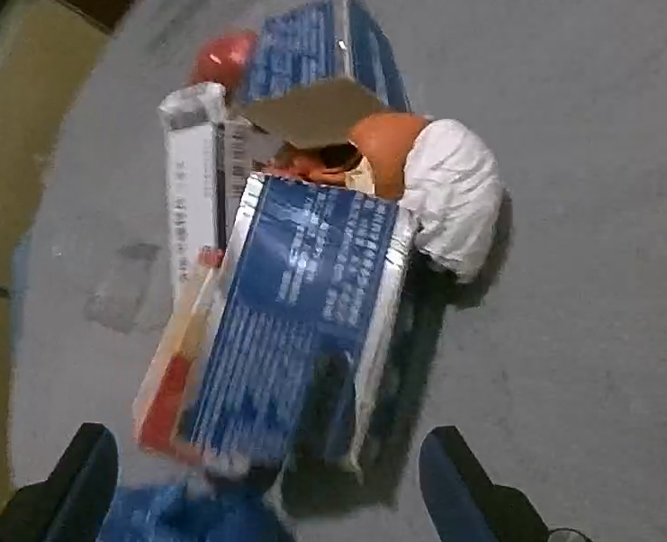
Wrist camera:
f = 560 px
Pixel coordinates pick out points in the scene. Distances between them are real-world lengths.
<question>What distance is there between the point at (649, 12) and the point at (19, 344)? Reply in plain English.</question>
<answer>approx 506 mm</answer>
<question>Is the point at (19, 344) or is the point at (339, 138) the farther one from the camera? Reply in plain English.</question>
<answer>That would be the point at (19, 344).</answer>
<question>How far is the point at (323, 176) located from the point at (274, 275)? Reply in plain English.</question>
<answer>That's roughly 81 mm.</answer>
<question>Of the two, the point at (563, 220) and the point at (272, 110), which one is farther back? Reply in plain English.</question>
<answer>That would be the point at (272, 110).</answer>
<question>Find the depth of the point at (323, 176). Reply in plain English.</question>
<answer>I'd estimate 232 mm.</answer>
